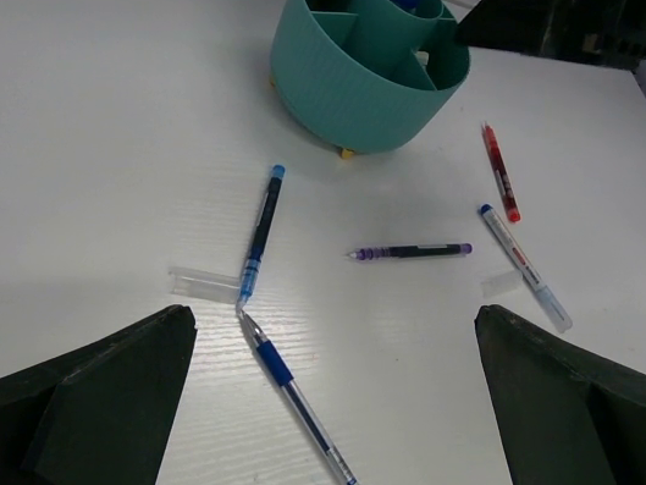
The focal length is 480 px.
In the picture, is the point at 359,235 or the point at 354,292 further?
the point at 359,235

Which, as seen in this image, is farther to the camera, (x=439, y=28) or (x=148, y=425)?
(x=439, y=28)

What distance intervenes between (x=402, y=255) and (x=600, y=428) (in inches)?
11.86

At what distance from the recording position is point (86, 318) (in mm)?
270

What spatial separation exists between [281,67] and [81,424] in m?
0.323

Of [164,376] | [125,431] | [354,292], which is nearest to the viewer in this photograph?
[125,431]

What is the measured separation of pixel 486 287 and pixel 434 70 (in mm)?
190

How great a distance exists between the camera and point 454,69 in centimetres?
38.7

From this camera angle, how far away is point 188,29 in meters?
0.402

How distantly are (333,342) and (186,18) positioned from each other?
292 millimetres

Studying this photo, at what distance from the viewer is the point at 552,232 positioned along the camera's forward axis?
0.472 meters

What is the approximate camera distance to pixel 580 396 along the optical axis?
80 millimetres

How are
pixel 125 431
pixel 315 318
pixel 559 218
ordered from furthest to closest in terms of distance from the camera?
pixel 559 218 → pixel 315 318 → pixel 125 431

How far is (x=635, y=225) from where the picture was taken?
0.543 meters

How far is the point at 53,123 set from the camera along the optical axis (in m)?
0.317

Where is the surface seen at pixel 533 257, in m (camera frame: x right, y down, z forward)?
(0.201, 0.014, 0.443)

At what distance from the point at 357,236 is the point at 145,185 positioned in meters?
0.155

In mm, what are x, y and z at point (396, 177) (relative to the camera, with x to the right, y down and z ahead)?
(65, -56, 419)

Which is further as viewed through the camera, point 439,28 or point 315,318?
point 439,28

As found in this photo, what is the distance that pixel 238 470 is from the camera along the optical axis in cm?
26.3

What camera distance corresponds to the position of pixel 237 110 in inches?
15.06

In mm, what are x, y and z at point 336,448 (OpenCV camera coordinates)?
(8, 126, 287)

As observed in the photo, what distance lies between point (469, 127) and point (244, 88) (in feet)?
0.783
